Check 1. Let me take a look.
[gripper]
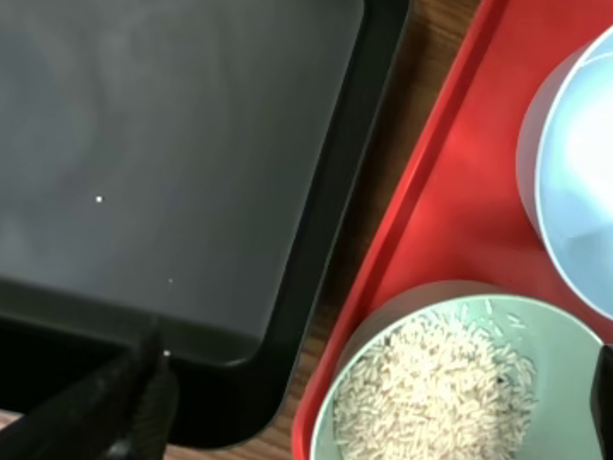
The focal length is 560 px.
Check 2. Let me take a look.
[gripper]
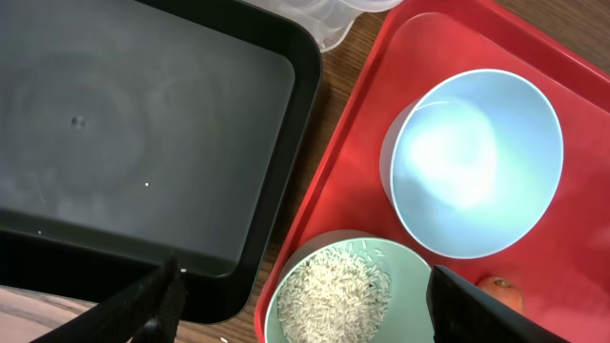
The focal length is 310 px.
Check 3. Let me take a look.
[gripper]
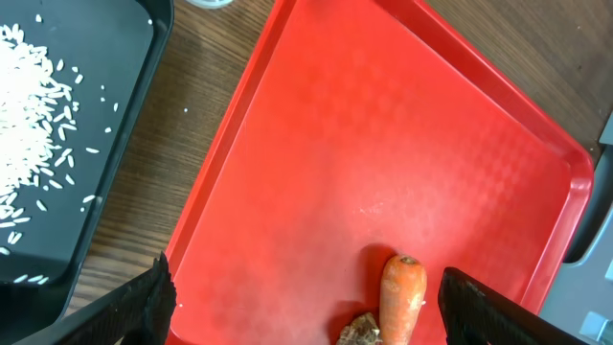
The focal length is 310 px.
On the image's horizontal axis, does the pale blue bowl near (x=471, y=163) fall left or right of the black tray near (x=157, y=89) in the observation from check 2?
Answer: right
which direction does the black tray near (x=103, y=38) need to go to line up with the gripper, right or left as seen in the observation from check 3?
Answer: right
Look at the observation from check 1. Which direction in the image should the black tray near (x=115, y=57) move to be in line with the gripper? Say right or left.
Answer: right
